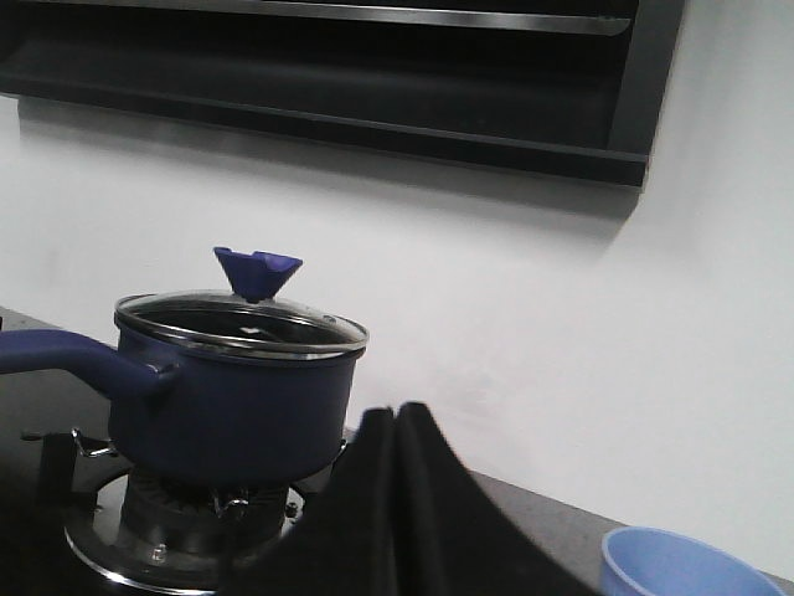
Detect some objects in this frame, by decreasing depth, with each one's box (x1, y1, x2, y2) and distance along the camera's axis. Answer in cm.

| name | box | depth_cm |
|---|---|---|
| black shelf | [0, 0, 650, 186] | 56.4 |
| dark blue cooking pot | [0, 248, 367, 487] | 35.7 |
| blue plastic bowl | [600, 526, 785, 596] | 31.9 |

